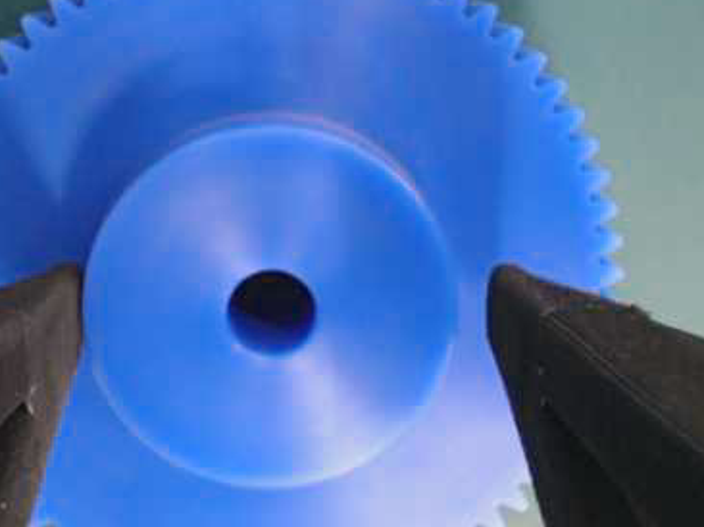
Prompt: What's the distance between pixel (x=626, y=395) and pixel (x=687, y=237)?
(A) 3.7cm
(B) 5.8cm
Response: (B) 5.8cm

Prompt: Could you estimate how far pixel (x=574, y=349) is from the camera?
(A) 25.3cm
(B) 6.7cm
(C) 13.1cm
Response: (C) 13.1cm

Prompt: What's the distance to pixel (x=662, y=364) from the camera position?
(A) 11.9cm
(B) 21.8cm
Response: (A) 11.9cm

Prompt: Is pixel (x=701, y=133) more in the foreground than pixel (x=626, y=395)?
(A) No
(B) Yes
Response: (A) No

Prompt: please estimate depth for pixel (x=687, y=237)
(A) 29.4cm
(B) 51.2cm
(C) 16.9cm
(D) 89.1cm
Response: (C) 16.9cm

Prompt: I need the actual distance from pixel (x=547, y=47) to pixel (x=701, y=133), not the on-screen one.
(A) 2.4cm
(B) 4.3cm
Response: (A) 2.4cm

Prompt: How far off is pixel (x=195, y=333) from whoever took this picture?
(A) 15.1cm
(B) 24.6cm
Response: (A) 15.1cm

